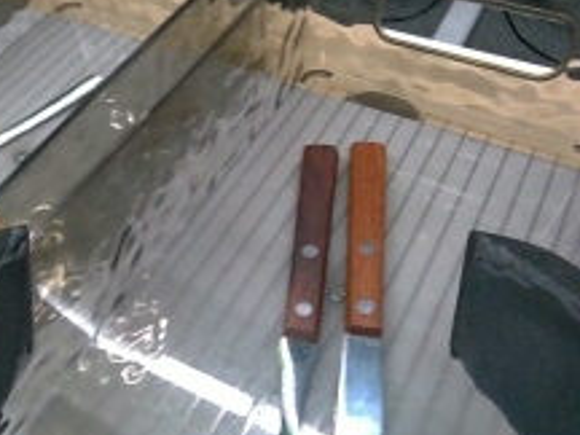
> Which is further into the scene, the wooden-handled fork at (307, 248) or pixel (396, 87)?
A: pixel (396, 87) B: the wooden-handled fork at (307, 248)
A
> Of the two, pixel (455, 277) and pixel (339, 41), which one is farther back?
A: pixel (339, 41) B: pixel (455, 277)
A
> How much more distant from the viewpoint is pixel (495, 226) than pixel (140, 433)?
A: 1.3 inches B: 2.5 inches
B
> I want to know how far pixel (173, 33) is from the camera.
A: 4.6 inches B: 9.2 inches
B
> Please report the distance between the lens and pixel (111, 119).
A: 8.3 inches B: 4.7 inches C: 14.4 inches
A
